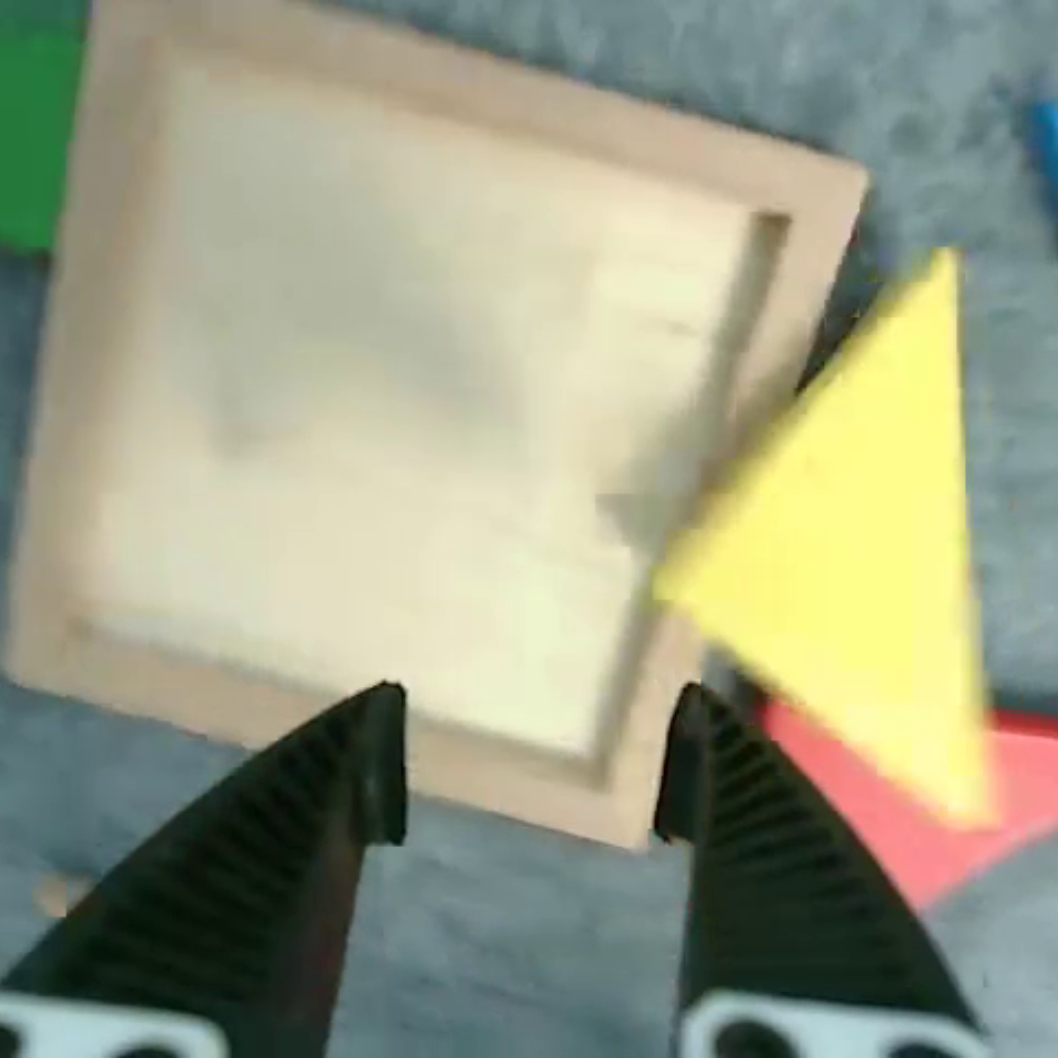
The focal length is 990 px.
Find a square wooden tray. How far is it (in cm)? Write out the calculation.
Position in the image: (413, 422)
Opposite edges: (48, 310), (698, 489)
Apparent size = √((698 − 48)² + (489 − 310)²) = 674 px
Physical size ≈ 11.3 cm
Distance = focal length × physical size / apparent size = 990 × 11.3 / 674 = 16.6 cm
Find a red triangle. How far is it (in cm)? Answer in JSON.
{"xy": [1050, 781], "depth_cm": 16.9}
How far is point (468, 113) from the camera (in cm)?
15.4
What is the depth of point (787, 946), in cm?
8.3
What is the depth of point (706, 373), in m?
0.166
